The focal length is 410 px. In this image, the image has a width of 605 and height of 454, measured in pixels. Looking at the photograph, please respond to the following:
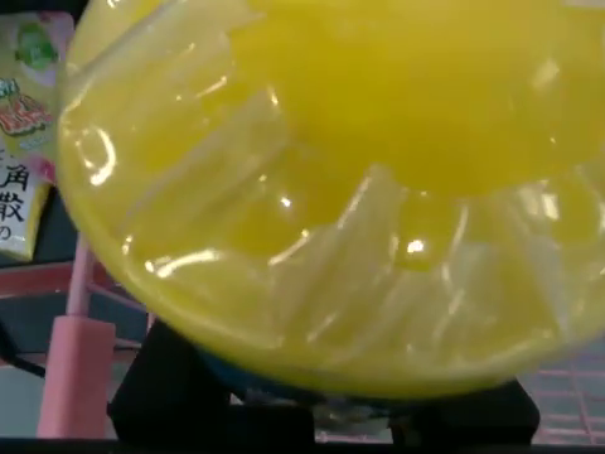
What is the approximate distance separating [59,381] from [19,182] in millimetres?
383

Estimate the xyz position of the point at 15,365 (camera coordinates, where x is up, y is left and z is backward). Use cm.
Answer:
(-29.5, 61.0, -84.0)

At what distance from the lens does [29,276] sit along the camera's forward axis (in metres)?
0.447

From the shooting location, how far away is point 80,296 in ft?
0.578

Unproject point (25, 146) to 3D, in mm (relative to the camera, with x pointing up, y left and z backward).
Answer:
(75, 258, -369)

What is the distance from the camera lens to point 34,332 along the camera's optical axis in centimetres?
84.6

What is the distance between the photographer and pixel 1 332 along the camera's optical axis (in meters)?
0.860

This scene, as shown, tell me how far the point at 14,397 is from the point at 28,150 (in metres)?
0.828

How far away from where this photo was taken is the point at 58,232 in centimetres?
44.1

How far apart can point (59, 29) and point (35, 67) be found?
38 millimetres

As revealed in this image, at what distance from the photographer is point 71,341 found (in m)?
0.164

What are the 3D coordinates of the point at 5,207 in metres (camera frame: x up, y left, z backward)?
(0.022, 0.332, -0.440)

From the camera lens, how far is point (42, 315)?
0.853 m

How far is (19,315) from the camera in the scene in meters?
0.862

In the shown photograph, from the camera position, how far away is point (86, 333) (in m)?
0.170
